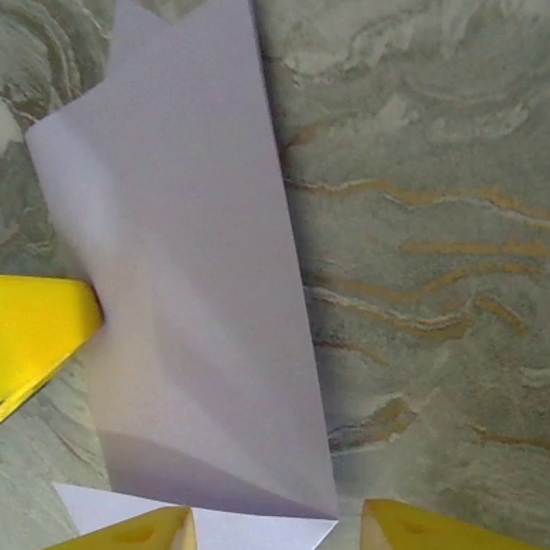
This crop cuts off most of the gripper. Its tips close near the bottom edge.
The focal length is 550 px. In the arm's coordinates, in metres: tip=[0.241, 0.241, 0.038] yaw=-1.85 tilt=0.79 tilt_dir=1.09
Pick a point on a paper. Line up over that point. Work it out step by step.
Paper: at (160, 171)
Spot straight below the gripper: (358, 474)
Error right in the image ≈ -0.055 m
Error up in the image ≈ 0.057 m
Image right, in the arm's axes = (cos(yaw), sin(yaw)) = (cos(-1.85), sin(-1.85)) = (-0.276, -0.961)
Image up, in the arm's axes = (-sin(yaw), cos(yaw)) = (0.961, -0.276)
Move = error right × image right + error up × image up = -0.055 × (-0.276, -0.961) + 0.057 × (0.961, -0.276) = (0.070, 0.037) m
New position = tip + move = (0.241, 0.241) + (0.070, 0.037) = (0.311, 0.278) m
Length of the move = √(0.070² + 0.037²) = 0.079 m
Lined up before the move (within 0.02 m)? 0.079 ≥ 0.02, so no
